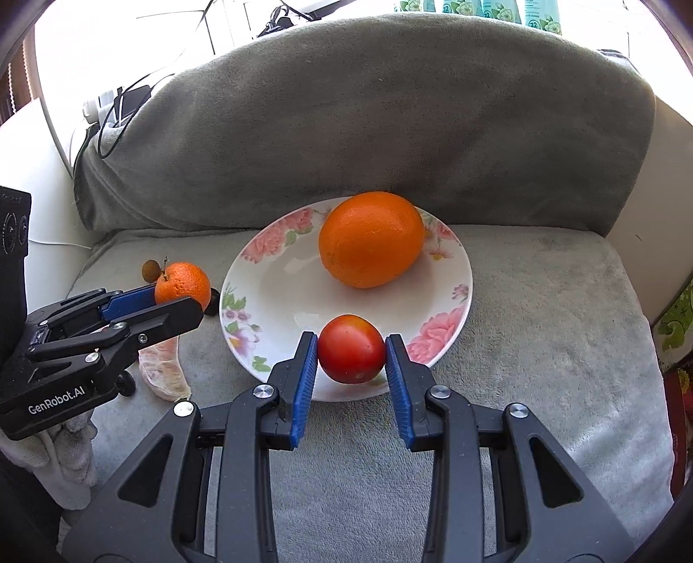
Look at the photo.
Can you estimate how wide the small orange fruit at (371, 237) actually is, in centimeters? 7.3 centimeters
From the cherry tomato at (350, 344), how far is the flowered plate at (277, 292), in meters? 0.112 meters
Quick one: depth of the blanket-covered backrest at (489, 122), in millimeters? 157 millimeters
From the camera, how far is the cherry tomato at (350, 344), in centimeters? 10.9 centimeters
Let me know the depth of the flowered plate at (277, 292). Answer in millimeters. 204 millimeters
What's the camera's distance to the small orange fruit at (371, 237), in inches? 6.4 inches
